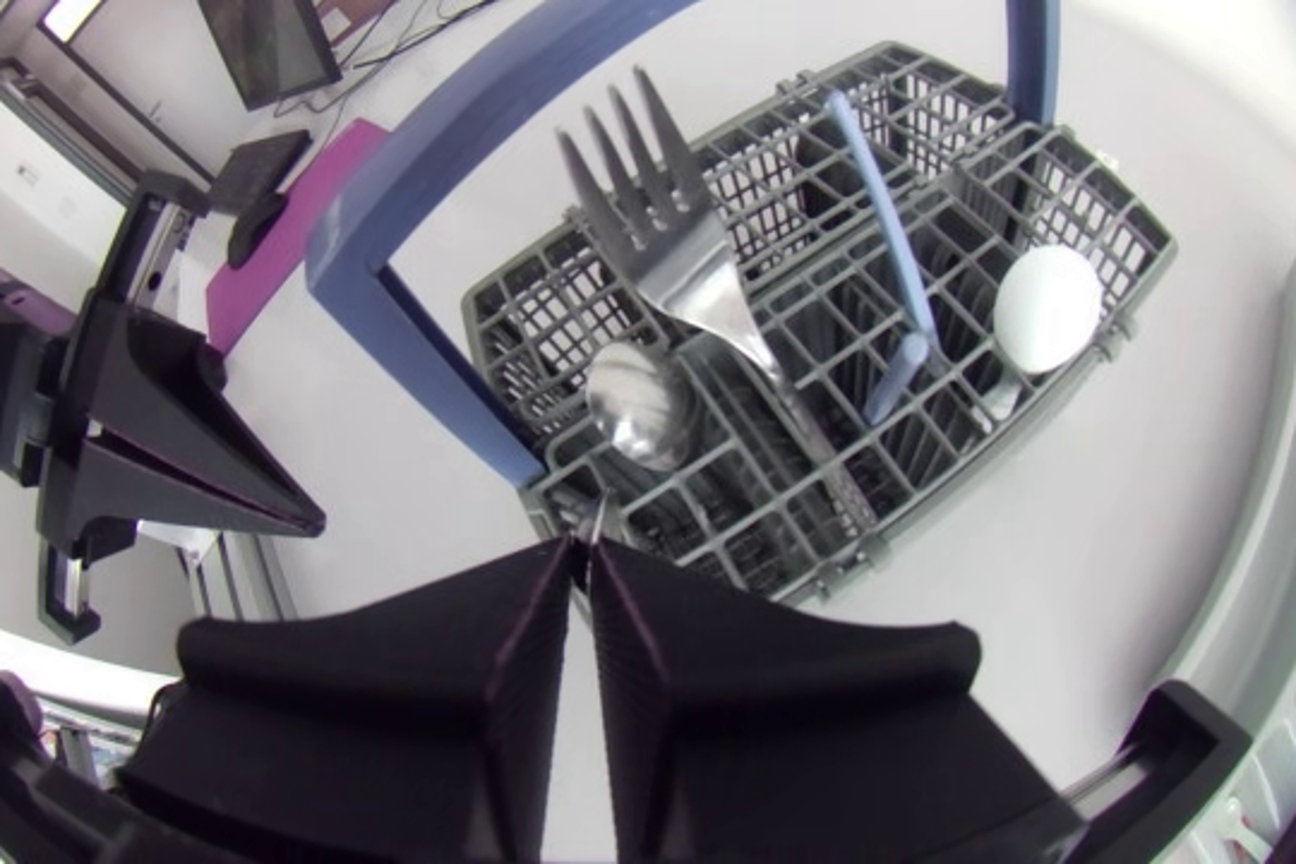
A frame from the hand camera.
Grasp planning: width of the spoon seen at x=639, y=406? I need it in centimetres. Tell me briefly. roughly 2.3 cm
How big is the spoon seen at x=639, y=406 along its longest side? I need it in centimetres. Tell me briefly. I make the spoon seen at x=639, y=406 about 3.3 cm.
